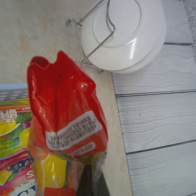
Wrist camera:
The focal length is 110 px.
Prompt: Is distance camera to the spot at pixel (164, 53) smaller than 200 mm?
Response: no

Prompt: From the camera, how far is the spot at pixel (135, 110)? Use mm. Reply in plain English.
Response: It's about 405 mm away.

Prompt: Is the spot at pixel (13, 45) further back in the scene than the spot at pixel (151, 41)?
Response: no

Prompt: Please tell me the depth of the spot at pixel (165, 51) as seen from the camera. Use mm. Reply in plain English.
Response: Its depth is about 354 mm.

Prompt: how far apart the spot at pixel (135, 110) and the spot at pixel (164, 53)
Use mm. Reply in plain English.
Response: My estimate is 188 mm.

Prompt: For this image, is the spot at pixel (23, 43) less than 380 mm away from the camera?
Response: yes

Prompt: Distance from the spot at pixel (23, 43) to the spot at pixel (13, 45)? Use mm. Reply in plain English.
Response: My estimate is 19 mm.

